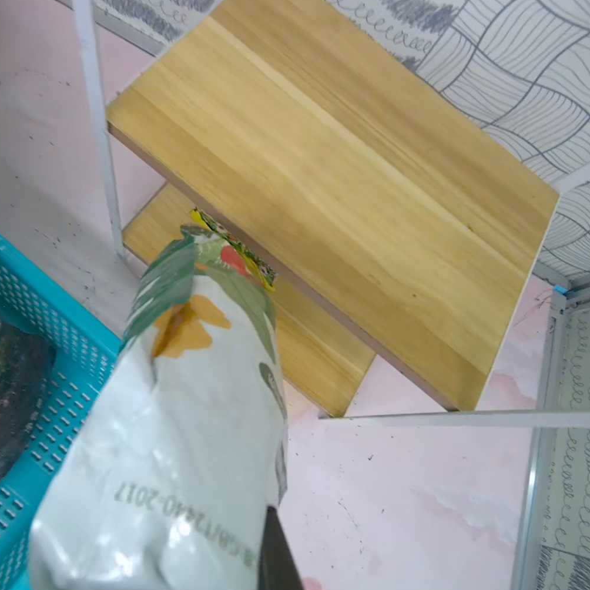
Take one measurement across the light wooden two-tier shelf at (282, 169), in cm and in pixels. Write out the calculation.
Actual size: about 29.4 cm
Edge pixels: (155, 63), (497, 348)
Apparent size = sqrt((497 - 155)^2 + (348 - 63)^2) = 445 px
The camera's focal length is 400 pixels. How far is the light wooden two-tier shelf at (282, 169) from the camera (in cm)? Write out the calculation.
Depth = focal length * actual size / apparent size = 400 * 29.4 / 445 = 26.4 cm
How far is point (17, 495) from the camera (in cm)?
35.9
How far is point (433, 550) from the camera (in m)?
0.430
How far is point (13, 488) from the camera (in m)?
0.360
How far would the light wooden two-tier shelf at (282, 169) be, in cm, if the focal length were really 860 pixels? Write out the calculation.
Depth = focal length * actual size / apparent size = 860 * 29.4 / 445 = 56.8 cm
